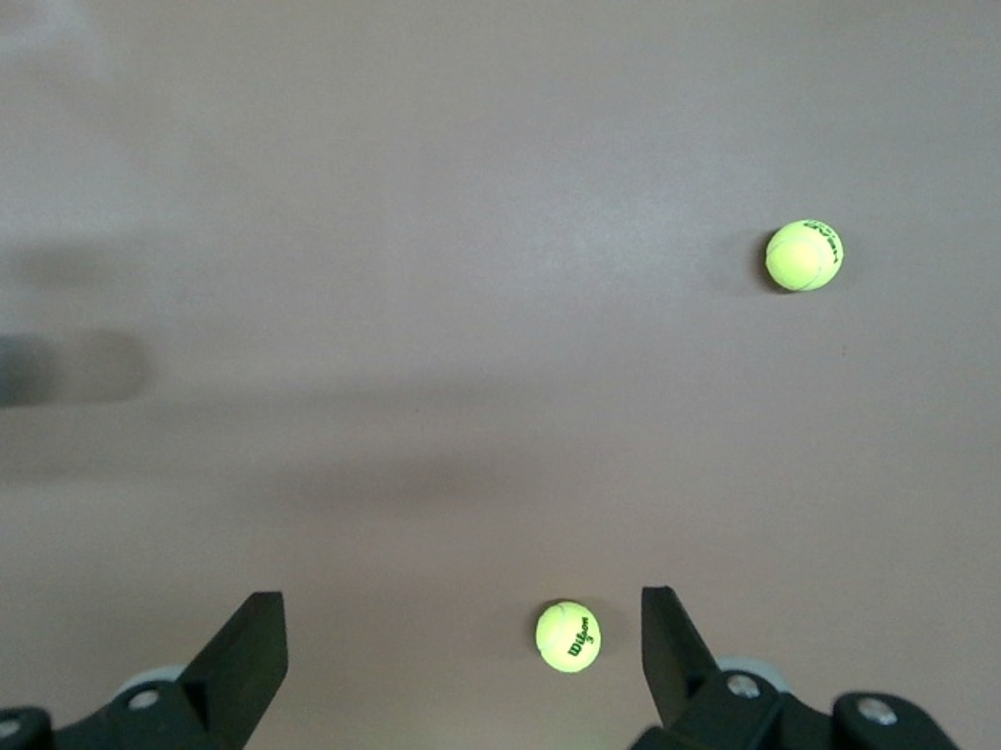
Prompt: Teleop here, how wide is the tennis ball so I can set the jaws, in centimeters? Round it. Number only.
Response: 7

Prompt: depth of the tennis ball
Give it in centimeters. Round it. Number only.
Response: 61

